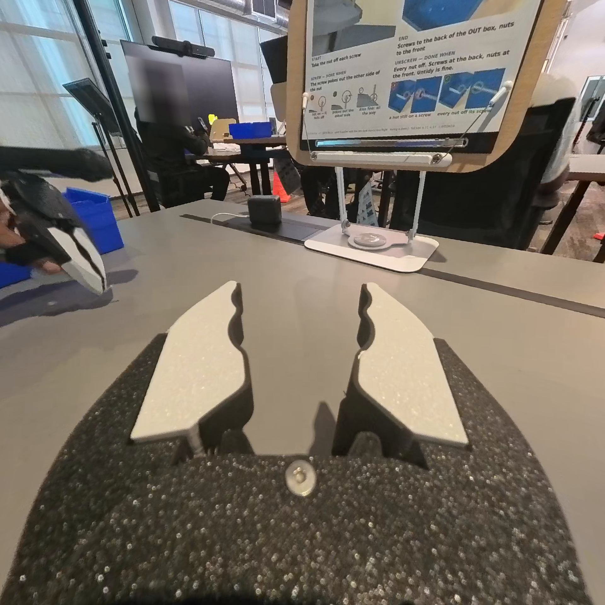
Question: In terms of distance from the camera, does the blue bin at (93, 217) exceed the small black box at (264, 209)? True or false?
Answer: False

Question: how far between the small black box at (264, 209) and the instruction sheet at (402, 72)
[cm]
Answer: Roughly 36.6 cm

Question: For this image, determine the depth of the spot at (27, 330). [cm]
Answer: Roughly 32.1 cm

